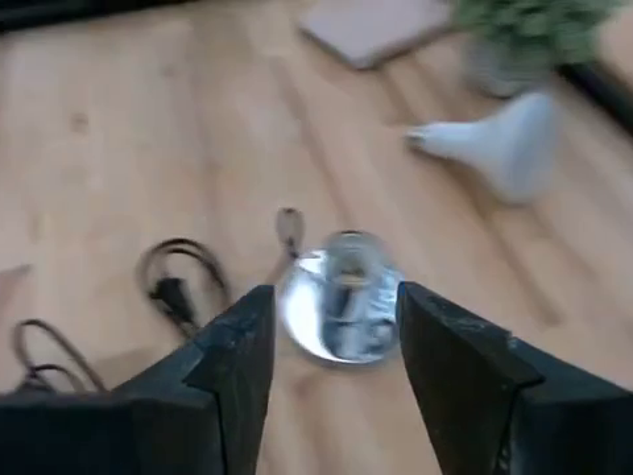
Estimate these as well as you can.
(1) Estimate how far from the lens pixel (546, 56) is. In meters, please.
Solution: 0.418 metres
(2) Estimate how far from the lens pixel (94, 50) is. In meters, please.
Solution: 0.530 metres
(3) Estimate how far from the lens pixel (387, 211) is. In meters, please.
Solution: 0.395 metres
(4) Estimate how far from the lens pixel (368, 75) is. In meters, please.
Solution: 0.505 metres
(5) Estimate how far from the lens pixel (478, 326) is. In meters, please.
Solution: 0.081 metres
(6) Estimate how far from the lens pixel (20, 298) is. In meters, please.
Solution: 0.339 metres
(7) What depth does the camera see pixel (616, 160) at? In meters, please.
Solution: 0.438 metres
